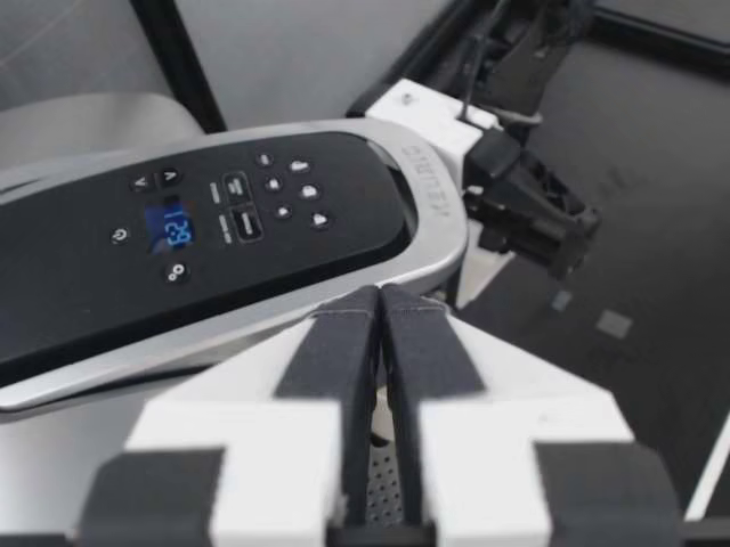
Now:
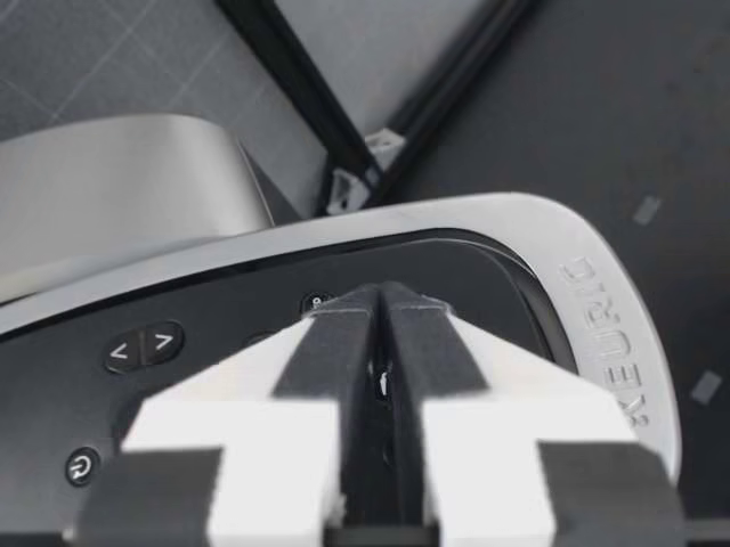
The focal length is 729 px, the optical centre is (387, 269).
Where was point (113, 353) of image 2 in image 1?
[137, 184]
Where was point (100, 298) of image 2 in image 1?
[124, 163]
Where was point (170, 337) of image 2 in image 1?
[174, 176]
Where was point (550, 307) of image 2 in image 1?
[396, 166]
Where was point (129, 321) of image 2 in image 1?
[146, 170]
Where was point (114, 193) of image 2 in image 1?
[120, 130]
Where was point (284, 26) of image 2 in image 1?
[209, 96]
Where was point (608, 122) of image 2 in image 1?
hidden
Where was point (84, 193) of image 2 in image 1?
[100, 128]
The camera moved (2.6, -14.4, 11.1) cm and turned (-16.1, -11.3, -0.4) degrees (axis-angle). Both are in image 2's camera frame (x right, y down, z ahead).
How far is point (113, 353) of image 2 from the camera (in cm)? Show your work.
Same point in image 1: (137, 184)
Lens distortion: small
With the camera's turn undone = (137, 184) rotated by (16.1, 11.3, 0.4) degrees = (279, -29)
Parallax in y = -29 - 353 = -382 px
Pixels from centre = -29 - 269 = -298 px
Depth = (focal length · move down - pixels from centre · move ahead) / parallax = (729 · (-14.4) - (-298) · 11.1) / (-382) = (-10497.6 - (-3307.8)) / (-382) = -7189.8 / (-382) = 18.8 cm
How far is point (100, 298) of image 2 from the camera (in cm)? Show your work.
Same point in image 1: (124, 163)
Lens distortion: small
With the camera's turn undone = (124, 163) rotated by (16.1, 11.3, 0.4) degrees = (265, -52)
Parallax in y = -52 - 298 = -350 px
Pixels from centre = -52 - 269 = -321 px
Depth = (focal length · move down - pixels from centre · move ahead) / parallax = (729 · (-14.4) - (-321) · 11.1) / (-350) = (-10497.6 - (-3563.1)) / (-350) = -6934.5 / (-350) = 19.8 cm
